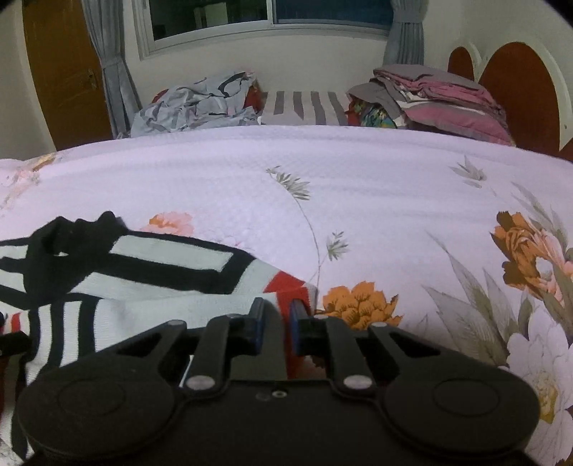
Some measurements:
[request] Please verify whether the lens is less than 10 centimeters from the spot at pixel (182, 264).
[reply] no
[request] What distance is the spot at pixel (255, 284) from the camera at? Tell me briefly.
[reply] That's 17.0 centimeters.
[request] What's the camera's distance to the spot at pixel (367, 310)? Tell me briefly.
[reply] It's roughly 16.1 centimeters from the lens.
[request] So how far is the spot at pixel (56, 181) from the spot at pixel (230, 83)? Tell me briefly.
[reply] Roughly 104.8 centimeters in a straight line.
